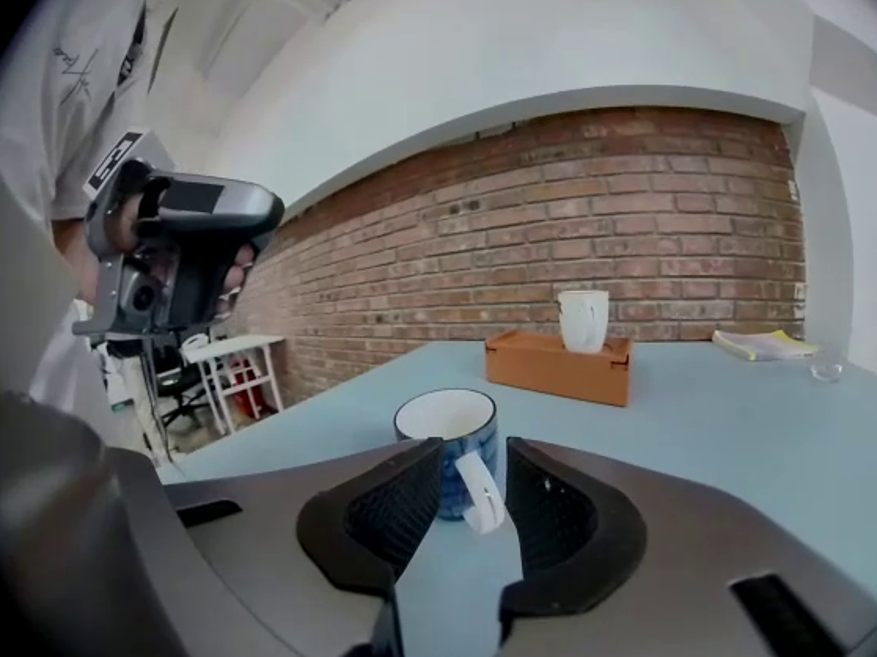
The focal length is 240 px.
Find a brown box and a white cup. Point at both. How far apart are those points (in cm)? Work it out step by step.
Brown box: at (536, 362), depth ≈ 36.3 cm
White cup: at (580, 308), depth ≈ 31.1 cm
Gap across the image ≈ 9.5 cm
Depth gap = 36.3 − 31.1 = 5.2 cm
Total distance = √(gap across the image² + depth gap²) = √(9.5² + 5.2²) = 10.8 cm
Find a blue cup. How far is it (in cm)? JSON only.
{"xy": [462, 417], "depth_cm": 18.4}
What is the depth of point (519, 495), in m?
0.089
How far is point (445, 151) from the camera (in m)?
0.695
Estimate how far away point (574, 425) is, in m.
0.270
